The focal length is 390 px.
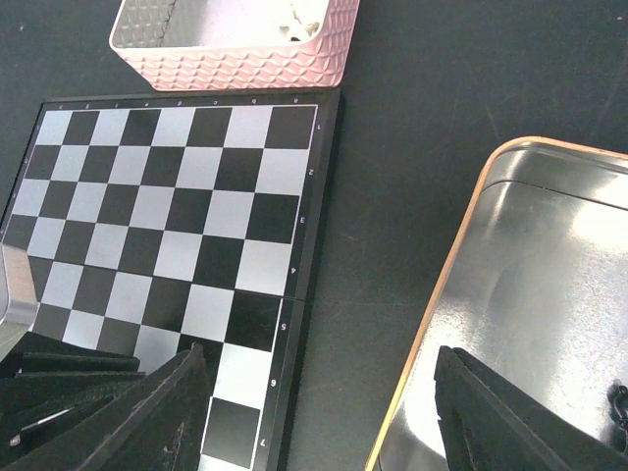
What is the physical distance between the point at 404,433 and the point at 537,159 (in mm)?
154

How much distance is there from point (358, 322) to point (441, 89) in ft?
0.517

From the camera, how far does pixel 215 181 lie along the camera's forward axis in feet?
0.861

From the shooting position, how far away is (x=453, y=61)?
25.0 centimetres

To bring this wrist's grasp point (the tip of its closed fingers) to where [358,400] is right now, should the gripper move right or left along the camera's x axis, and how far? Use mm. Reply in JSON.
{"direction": "right", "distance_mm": 25}

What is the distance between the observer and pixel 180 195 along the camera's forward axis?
0.268 meters

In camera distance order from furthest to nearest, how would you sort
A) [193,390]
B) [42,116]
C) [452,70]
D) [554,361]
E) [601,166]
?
[42,116], [452,70], [554,361], [601,166], [193,390]

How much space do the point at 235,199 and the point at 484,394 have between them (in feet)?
0.688

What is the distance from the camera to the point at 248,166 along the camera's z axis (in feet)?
0.845

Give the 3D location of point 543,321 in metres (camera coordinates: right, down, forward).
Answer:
(0.121, 0.044, 0.197)

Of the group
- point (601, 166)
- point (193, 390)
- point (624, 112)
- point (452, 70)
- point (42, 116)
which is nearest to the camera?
point (193, 390)

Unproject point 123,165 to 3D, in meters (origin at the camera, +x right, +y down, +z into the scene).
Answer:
(-0.143, -0.054, 0.291)

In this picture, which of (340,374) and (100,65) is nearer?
(340,374)

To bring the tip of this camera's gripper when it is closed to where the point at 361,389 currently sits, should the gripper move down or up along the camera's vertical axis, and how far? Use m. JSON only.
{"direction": "down", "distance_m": 0.053}

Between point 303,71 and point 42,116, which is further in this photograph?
point 42,116

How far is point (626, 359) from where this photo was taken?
183 millimetres

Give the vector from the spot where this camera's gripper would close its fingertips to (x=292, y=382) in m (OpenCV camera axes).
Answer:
(-0.013, 0.049, 0.122)

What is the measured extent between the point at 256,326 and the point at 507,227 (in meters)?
0.154

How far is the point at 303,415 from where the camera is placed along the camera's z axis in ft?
0.727

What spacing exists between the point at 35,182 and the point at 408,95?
305mm

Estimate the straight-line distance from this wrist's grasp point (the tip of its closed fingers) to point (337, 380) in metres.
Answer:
0.136

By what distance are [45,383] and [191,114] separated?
196mm

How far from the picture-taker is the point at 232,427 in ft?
0.711

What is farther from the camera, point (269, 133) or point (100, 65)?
point (100, 65)

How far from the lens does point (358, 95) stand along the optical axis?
265mm

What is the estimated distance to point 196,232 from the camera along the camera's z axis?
0.256 meters

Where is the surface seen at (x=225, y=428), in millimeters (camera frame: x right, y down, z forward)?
(-48, 109, 218)
